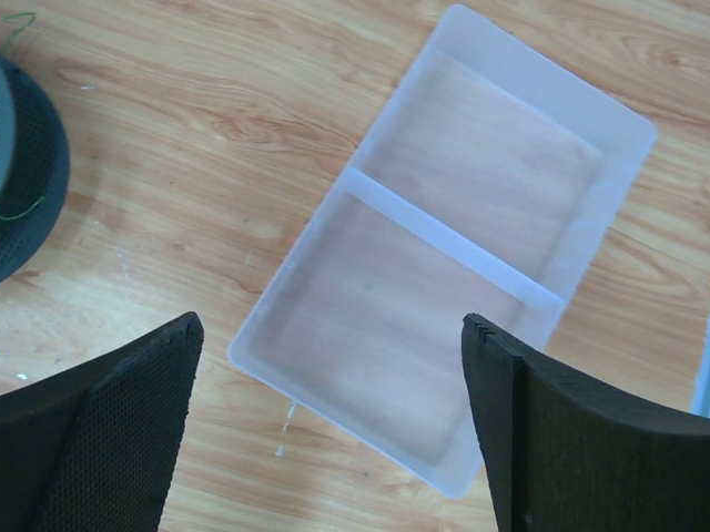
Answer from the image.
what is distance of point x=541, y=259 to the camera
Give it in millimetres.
Approximately 373 mm.
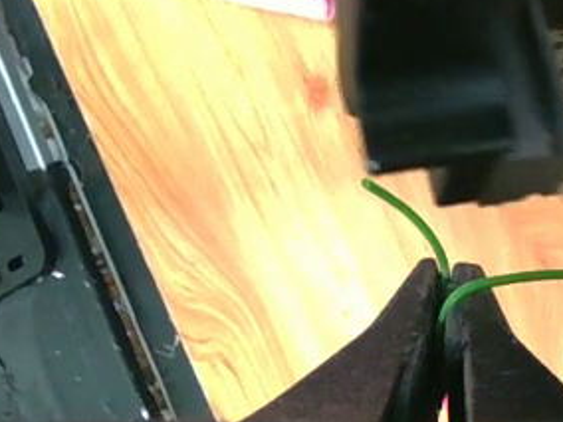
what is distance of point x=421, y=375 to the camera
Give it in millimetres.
Approximately 94 mm.
